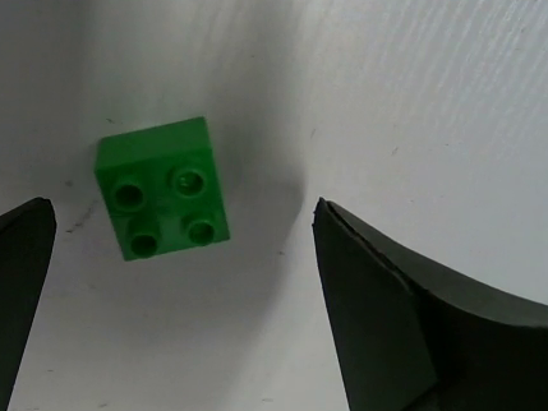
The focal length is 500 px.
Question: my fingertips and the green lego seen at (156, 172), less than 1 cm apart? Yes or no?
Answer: no

